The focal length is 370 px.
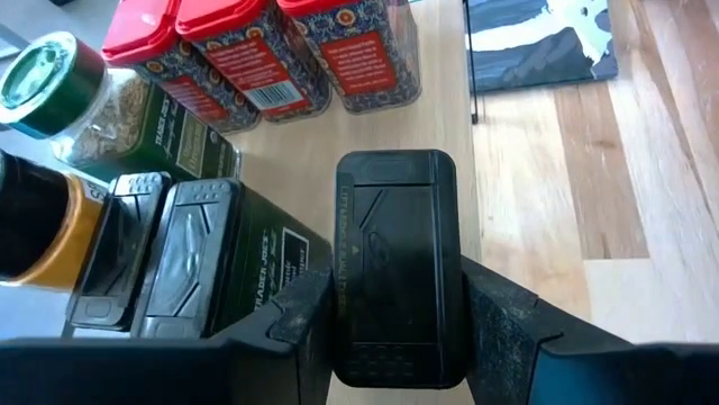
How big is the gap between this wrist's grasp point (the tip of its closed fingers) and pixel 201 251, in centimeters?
6.0

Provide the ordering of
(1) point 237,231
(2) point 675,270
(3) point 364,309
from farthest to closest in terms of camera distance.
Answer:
(2) point 675,270 > (1) point 237,231 > (3) point 364,309

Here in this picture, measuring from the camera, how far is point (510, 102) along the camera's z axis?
1.145 feet

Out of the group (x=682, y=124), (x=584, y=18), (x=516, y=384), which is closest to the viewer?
(x=516, y=384)

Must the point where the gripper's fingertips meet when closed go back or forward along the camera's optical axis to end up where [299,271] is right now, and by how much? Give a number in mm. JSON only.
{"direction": "forward", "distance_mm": 44}

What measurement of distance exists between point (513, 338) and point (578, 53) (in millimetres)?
363

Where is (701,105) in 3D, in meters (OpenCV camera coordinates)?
(0.275, -0.081, 0.292)

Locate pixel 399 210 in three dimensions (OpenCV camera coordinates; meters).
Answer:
(0.009, 0.001, 0.089)

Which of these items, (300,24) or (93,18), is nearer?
(300,24)

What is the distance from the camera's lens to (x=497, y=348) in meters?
0.071

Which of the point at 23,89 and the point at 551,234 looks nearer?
the point at 23,89

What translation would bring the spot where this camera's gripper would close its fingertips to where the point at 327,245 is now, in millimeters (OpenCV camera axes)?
(-28, 2, 79)

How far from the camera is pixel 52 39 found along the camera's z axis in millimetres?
147

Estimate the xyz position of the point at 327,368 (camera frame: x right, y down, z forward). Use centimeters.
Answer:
(-0.6, 3.1, 6.8)

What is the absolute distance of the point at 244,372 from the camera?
3.6 centimetres

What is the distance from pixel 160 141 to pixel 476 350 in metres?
0.166

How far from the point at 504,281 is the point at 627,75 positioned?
341mm

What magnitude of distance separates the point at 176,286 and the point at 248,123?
15.1 cm

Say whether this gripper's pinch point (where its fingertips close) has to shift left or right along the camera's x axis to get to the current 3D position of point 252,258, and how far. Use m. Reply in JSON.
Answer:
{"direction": "left", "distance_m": 0.047}

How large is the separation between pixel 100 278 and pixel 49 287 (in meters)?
0.031

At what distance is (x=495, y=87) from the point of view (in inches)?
13.97

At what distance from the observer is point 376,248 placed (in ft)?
0.290

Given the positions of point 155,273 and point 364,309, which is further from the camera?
point 155,273

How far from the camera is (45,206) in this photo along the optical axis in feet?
0.423

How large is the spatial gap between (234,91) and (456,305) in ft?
0.620

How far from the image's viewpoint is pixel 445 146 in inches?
7.54

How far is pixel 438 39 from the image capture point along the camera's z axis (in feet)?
0.719
